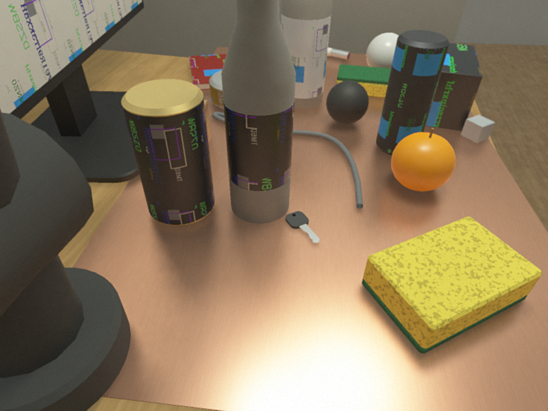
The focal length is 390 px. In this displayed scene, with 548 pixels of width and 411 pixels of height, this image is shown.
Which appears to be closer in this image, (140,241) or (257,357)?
(257,357)

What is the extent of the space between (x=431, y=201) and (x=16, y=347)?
0.373 m

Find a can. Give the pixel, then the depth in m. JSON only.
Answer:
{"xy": [411, 85], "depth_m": 0.415}

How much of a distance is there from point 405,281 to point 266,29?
0.208 meters

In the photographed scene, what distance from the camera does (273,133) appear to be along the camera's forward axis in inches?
12.54

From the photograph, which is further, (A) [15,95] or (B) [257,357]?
(A) [15,95]

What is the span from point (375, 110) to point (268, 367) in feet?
1.385

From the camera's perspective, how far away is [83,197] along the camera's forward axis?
21.3 cm

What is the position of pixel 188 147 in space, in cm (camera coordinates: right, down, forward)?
(-7.1, -4.8, 32.2)

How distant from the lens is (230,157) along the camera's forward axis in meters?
0.346

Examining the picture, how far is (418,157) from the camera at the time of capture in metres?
0.385

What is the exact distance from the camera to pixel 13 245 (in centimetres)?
17.4

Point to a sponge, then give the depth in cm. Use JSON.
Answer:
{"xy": [366, 78], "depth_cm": 59.3}

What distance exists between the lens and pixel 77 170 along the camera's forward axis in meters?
0.209

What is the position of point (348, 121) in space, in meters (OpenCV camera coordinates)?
(0.099, -0.112, 0.516)

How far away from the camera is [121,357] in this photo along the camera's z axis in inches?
10.19

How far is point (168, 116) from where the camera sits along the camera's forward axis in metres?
0.298

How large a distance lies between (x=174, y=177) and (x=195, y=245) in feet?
0.217

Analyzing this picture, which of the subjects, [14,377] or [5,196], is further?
[14,377]

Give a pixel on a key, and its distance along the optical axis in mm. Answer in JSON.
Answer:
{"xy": [302, 224], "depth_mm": 374}
